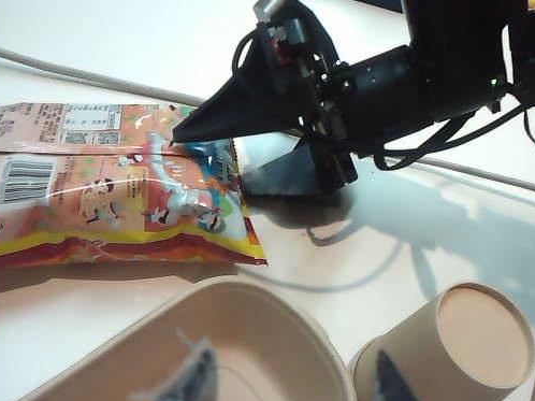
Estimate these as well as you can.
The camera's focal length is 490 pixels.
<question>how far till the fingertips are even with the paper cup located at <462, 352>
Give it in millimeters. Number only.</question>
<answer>95</answer>
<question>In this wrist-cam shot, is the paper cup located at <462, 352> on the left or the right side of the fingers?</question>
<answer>right</answer>
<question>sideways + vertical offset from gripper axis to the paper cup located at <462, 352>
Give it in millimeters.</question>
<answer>right 65 / down 104</answer>
